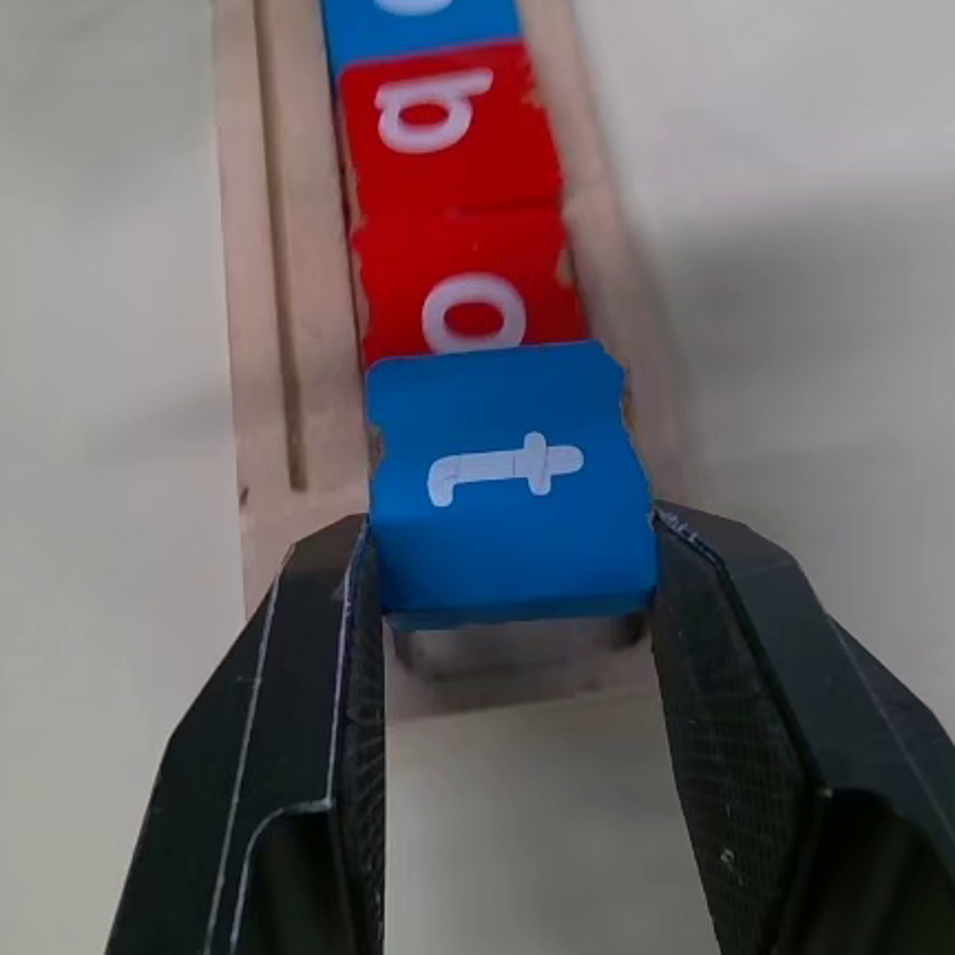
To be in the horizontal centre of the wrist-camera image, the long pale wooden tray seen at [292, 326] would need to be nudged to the right.
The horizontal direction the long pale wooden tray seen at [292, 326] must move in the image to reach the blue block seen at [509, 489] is right.
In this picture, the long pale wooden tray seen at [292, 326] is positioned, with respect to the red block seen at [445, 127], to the left.
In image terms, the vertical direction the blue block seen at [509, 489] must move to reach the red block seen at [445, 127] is up.
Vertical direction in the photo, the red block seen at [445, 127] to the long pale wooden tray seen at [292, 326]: down.
